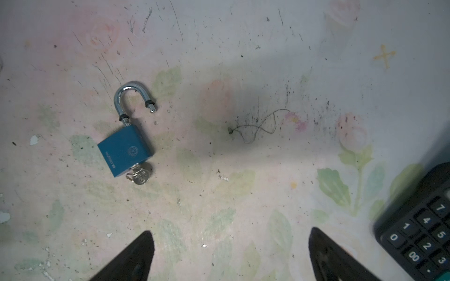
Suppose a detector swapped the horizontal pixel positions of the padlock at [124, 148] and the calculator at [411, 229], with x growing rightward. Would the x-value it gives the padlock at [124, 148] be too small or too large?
too large
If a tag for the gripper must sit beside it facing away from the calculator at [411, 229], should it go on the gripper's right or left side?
left
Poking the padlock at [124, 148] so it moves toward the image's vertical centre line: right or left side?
left
